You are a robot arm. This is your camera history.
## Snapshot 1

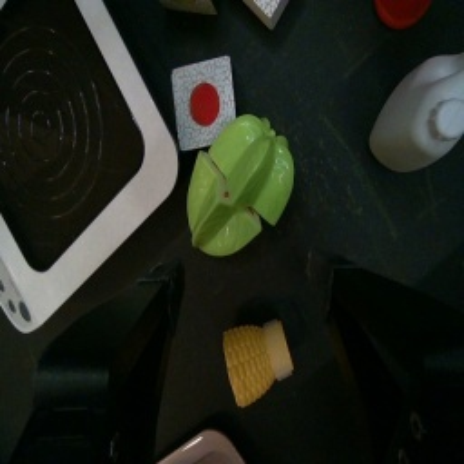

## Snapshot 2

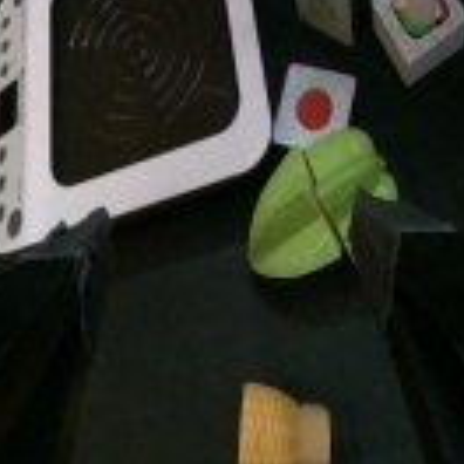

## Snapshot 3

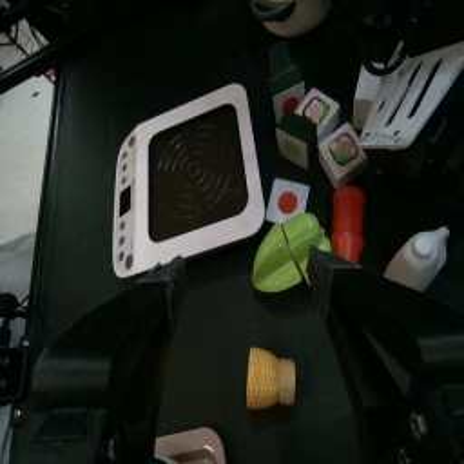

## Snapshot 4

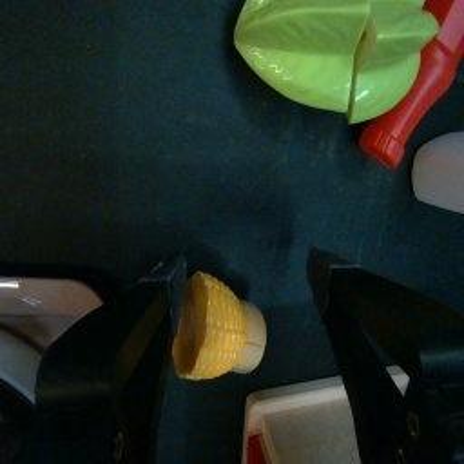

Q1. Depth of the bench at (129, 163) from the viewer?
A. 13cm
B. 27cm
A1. A. 13cm

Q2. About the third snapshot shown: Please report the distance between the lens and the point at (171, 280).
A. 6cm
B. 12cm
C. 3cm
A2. B. 12cm

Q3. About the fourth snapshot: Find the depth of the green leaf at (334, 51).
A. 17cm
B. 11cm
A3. B. 11cm

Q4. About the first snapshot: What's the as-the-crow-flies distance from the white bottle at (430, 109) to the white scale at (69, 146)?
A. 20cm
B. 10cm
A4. A. 20cm

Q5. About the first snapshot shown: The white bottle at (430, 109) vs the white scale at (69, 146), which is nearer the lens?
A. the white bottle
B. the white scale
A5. A. the white bottle

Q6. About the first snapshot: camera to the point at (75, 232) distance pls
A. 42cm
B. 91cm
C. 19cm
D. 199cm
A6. C. 19cm

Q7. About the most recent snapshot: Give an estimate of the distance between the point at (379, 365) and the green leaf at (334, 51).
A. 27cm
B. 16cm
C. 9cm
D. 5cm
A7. C. 9cm

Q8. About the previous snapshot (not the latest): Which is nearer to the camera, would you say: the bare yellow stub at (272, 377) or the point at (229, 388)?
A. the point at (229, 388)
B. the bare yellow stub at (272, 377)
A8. B. the bare yellow stub at (272, 377)

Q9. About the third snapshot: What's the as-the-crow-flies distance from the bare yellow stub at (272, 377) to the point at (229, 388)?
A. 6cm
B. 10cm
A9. A. 6cm

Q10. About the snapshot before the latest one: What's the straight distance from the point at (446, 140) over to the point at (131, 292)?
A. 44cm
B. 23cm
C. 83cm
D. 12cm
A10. B. 23cm

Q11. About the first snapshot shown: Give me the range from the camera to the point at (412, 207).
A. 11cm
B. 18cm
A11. B. 18cm

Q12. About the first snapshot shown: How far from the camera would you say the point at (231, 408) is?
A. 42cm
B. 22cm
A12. B. 22cm

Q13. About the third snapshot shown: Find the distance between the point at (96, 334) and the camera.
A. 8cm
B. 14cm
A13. A. 8cm

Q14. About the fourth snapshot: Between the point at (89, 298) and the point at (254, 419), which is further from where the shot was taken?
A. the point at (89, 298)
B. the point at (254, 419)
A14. B. the point at (254, 419)

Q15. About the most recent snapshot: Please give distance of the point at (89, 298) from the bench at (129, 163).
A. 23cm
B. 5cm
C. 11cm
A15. B. 5cm

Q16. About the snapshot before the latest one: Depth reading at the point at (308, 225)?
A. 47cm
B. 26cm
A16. B. 26cm

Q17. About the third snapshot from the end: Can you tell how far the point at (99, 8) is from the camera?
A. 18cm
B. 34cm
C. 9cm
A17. B. 34cm

